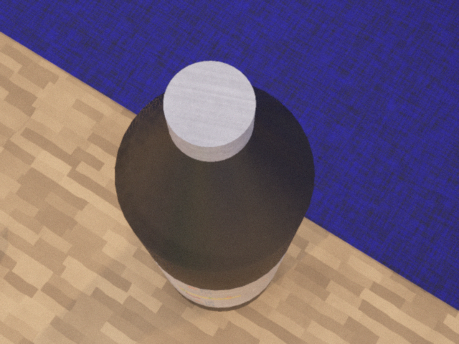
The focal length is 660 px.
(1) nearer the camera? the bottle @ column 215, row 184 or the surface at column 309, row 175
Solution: bottle @ column 215, row 184
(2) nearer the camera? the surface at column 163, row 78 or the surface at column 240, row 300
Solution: surface at column 240, row 300
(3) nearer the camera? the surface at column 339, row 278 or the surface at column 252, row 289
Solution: surface at column 252, row 289
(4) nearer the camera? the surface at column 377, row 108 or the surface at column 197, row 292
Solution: surface at column 197, row 292
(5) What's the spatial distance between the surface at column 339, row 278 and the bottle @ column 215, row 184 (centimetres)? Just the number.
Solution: 29.4
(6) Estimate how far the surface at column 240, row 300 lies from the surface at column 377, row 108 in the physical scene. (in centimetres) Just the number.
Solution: 112.9
